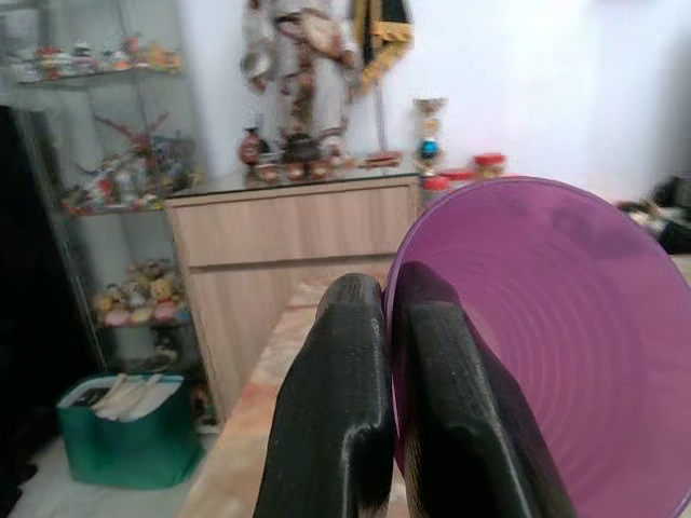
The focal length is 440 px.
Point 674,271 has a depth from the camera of 11.2 cm.
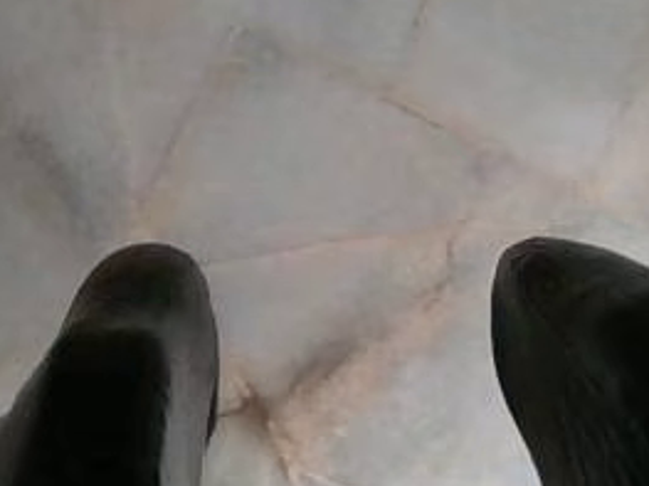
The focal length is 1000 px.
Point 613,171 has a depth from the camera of 64.8 cm.
